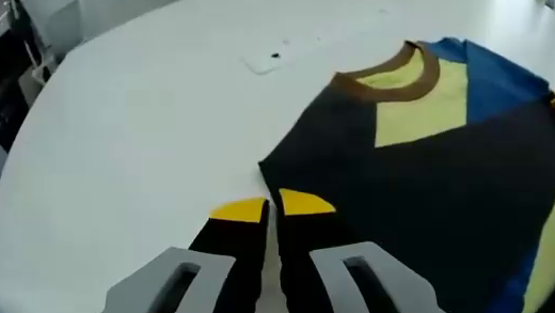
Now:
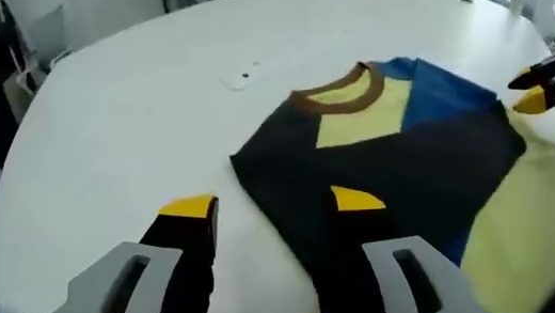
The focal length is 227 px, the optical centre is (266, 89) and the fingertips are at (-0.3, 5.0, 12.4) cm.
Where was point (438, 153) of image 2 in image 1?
[507, 151]
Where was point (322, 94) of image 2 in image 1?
[372, 77]
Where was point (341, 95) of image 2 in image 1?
[393, 79]
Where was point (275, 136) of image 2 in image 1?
[319, 129]
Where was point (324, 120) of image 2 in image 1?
[380, 109]
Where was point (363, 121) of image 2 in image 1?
[423, 111]
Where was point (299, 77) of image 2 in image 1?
[334, 60]
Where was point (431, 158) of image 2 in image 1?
[502, 158]
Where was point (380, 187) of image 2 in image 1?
[449, 191]
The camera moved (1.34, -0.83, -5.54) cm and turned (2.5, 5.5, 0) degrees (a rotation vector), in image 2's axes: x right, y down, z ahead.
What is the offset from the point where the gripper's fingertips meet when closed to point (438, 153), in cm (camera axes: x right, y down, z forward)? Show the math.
Match in image 1: (507, 151)
Lens distortion: too large to triangulate
Depth ≈ 16.2 cm
Right of the camera ≈ 16.2 cm
Down from the camera ≈ 6.0 cm
Offset = (right, down, depth) - fingertips = (16.2, 6.0, 16.2) - (-0.3, 5.0, 12.4) = (16.5, 1.0, 3.8) cm
Is that point where the fingertips would close? no
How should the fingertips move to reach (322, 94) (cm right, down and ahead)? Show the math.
Match in image 1: (372, 77)
Lens distortion: too large to triangulate
Depth ≈ 25.7 cm
Right of the camera ≈ 6.6 cm
Down from the camera ≈ 0.6 cm
Offset = (right, down, depth) - fingertips = (6.6, 0.6, 25.7) - (-0.3, 5.0, 12.4) = (6.9, -4.4, 13.3) cm
Is that point where the fingertips would close? no
